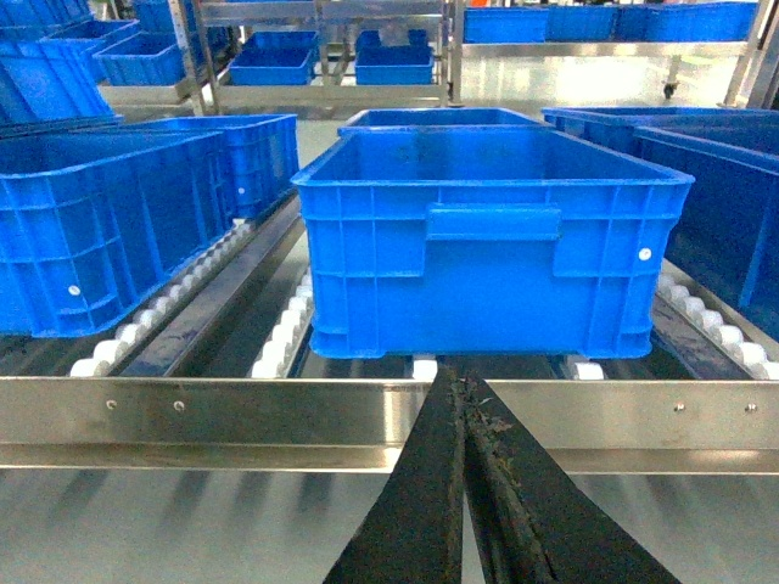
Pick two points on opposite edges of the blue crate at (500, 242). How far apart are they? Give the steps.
Real size ≈ 29.5 cm
Edge pixels: (309, 242), (665, 242)
Size in the image = 665 − 309 = 356 px
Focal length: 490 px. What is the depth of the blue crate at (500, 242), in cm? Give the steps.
Distance = focal length × real size / size in the image = 490 × 29.5 / 356 = 40.6 cm
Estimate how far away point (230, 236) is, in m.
0.850
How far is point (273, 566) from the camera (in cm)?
59.2
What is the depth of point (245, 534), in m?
0.637
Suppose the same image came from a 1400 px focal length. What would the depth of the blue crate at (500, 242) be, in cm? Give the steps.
Distance = focal length × real size / size in the image = 1400 × 29.5 / 356 = 116.0 cm
